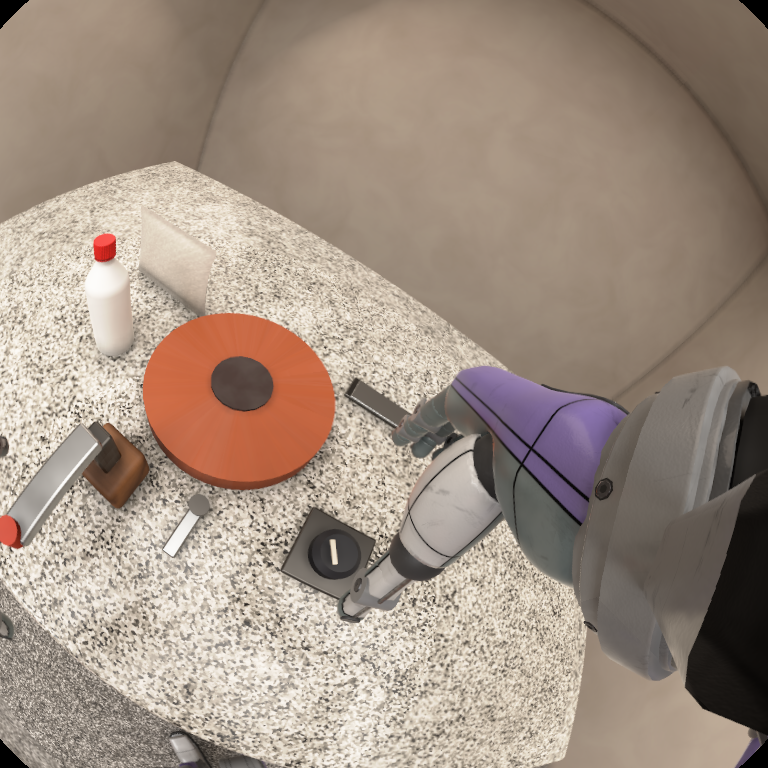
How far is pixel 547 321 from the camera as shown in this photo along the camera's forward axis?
1972mm

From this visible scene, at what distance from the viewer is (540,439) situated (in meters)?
0.065

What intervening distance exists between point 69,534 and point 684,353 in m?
2.933

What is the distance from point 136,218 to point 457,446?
2.775 feet

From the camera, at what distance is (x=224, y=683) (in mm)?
197

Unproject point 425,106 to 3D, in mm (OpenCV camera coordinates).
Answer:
(245, -1640, 1344)

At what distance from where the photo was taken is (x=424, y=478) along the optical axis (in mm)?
95

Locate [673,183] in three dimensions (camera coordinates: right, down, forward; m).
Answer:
(1.776, -1.230, 1.054)

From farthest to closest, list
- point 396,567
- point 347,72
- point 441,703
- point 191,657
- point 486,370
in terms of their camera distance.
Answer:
point 347,72
point 441,703
point 191,657
point 486,370
point 396,567

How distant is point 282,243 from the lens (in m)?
0.714

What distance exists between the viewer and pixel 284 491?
1.250 ft

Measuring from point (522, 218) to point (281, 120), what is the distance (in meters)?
1.766

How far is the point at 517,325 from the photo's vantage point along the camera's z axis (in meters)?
2.071

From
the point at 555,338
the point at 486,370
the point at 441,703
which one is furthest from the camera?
the point at 555,338

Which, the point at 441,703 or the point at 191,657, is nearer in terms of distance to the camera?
the point at 191,657

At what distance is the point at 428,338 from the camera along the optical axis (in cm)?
76.7

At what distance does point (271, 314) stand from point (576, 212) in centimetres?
188.3

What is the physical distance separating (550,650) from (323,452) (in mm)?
576

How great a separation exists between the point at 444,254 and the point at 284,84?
1.703 metres

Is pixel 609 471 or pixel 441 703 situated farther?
pixel 441 703

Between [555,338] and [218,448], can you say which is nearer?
[218,448]

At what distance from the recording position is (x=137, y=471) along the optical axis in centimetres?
26.1

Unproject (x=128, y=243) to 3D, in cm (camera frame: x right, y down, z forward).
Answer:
(-53.8, -29.6, 46.3)
